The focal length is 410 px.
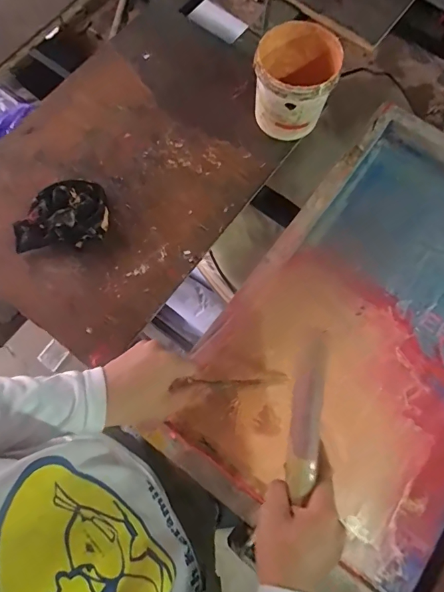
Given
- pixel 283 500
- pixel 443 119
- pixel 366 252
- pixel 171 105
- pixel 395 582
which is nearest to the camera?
pixel 283 500

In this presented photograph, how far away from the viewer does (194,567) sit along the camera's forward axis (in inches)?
16.83

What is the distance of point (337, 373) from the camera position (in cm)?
58.9

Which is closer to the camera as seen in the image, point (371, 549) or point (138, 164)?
point (371, 549)

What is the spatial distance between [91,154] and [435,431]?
681mm

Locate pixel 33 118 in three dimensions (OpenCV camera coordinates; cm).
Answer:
(-33.0, -31.0, 71.4)

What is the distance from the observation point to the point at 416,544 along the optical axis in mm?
531

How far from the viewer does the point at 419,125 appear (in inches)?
27.54

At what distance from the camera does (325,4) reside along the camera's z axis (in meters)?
0.911

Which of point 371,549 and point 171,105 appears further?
point 171,105

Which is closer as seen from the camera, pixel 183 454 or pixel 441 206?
pixel 183 454

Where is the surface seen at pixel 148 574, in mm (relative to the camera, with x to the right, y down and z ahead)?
(-62, 236, 346)

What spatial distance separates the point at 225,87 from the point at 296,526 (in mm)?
751

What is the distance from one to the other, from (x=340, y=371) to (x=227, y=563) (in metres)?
0.503

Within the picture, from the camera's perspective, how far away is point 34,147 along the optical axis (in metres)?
0.678

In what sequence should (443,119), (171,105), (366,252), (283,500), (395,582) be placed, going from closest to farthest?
(283,500) < (395,582) < (366,252) < (171,105) < (443,119)

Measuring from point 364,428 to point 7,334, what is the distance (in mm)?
552

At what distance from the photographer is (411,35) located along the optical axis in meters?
0.923

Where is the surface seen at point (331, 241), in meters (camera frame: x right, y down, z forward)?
(0.176, -0.087, 0.655)

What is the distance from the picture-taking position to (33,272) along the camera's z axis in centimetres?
63.2

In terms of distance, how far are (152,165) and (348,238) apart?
345 millimetres

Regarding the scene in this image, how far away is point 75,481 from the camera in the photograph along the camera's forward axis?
1.160ft

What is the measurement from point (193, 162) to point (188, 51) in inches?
9.73
